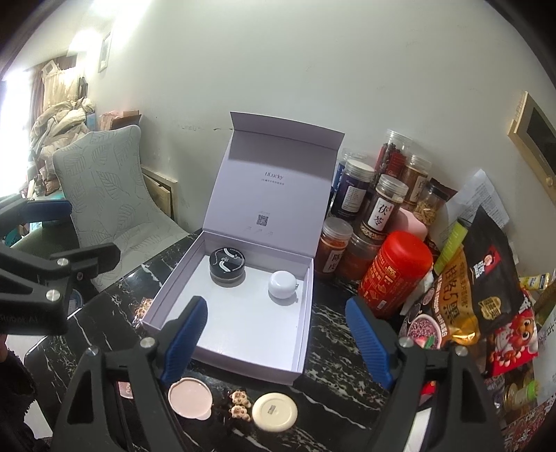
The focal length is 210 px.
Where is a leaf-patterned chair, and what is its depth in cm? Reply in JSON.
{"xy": [107, 187], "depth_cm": 64.9}
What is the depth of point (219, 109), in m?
0.583
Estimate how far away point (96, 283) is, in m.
0.579
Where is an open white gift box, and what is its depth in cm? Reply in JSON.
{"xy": [306, 333], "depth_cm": 27.3}
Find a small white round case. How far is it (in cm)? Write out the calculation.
Pixel: (283, 288)
Edge pixels: (278, 299), (286, 270)
Size in the image = √((286 − 278)² + (299 − 270)²) = 30 px
Physical size ≈ 5.2 cm
Distance = focal length × physical size ÷ size in the image = 210 × 5.2 ÷ 30 = 36.4 cm
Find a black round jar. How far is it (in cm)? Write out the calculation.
Pixel: (228, 266)
Edge pixels: (209, 265), (244, 265)
Size in the image = 244 − 209 = 35 px
Physical size ≈ 6.3 cm
Distance = focal length × physical size ÷ size in the image = 210 × 6.3 ÷ 35 = 37.8 cm
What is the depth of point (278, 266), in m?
0.416
